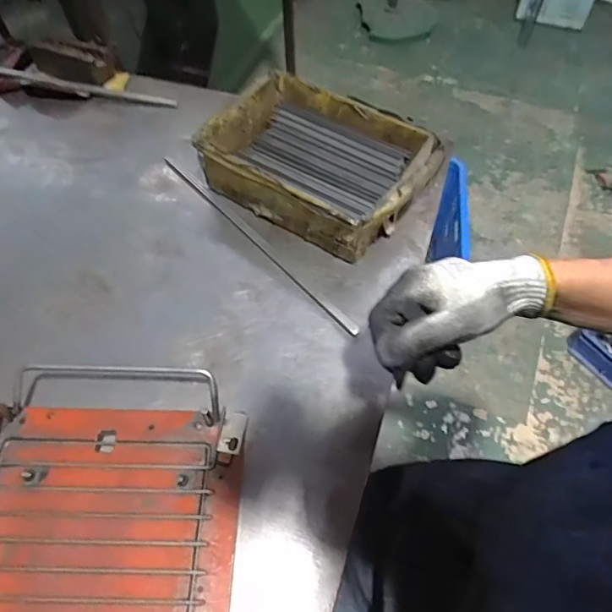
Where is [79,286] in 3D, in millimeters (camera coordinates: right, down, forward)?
(-251, -21, 533)

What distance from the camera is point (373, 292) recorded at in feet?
1.735

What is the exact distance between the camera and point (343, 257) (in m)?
0.554

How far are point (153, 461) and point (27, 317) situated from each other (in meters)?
0.213

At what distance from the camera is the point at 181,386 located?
18.77 inches

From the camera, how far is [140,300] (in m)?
0.524

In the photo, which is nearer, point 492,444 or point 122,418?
point 122,418

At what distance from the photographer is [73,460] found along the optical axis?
1.394ft

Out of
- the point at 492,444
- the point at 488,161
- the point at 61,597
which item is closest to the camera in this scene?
the point at 61,597

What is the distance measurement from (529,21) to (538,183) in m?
1.100

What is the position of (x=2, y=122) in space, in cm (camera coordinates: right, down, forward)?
(-45.3, -27.5, 72.1)

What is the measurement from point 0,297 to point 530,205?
58.43 inches

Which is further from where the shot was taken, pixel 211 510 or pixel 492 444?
pixel 492 444

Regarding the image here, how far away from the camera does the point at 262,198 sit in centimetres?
55.5

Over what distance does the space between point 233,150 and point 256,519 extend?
17.35 inches

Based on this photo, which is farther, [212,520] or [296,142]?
[296,142]

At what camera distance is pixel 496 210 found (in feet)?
5.005

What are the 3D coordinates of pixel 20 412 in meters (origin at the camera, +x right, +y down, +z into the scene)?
(-0.262, 0.098, 0.444)

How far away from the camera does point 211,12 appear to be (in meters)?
1.896

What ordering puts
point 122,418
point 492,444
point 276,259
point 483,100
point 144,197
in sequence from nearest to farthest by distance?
point 122,418 → point 276,259 → point 144,197 → point 492,444 → point 483,100

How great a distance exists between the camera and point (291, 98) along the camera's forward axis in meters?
0.642

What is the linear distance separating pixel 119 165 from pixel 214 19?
5.268 feet

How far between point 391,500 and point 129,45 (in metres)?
2.060
